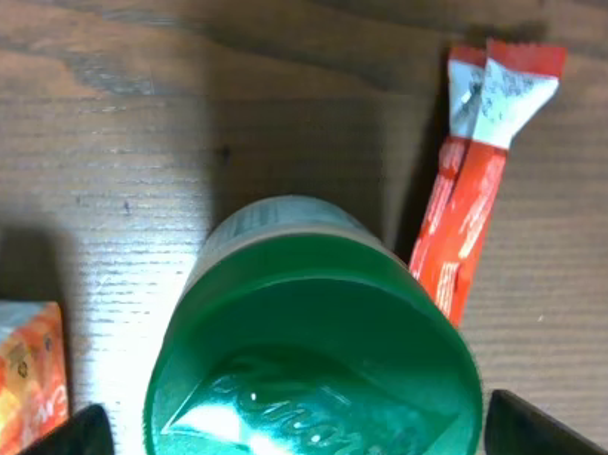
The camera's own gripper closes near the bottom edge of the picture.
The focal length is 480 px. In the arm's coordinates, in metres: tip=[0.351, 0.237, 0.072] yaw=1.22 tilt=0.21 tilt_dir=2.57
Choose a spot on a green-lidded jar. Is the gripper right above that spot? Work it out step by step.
Green-lidded jar: pixel (313, 409)
Where the gripper would land: (286, 441)
Gap right in the picture ~ 0.005 m
Gap up in the picture ~ 0.008 m
Picture right, in the arm's axes = (cos(yaw), sin(yaw)) = (cos(1.22), sin(1.22)) = (0.344, 0.939)
Picture up, in the arm's axes = (-sin(yaw), cos(yaw)) = (-0.939, 0.344)
Move = gap right * picture right + gap up * picture up = 0.005 * (0.344, 0.939) + 0.008 * (-0.939, 0.344) = (-0.006, 0.007) m
New position = tip + move = (0.351, 0.237) + (-0.006, 0.007) = (0.345, 0.244) m
Distance to move = sqrt((-0.006)**2 + 0.007**2) = 0.009 m
Lined up (within 0.02 m)? 0.009 < 0.02, so yes
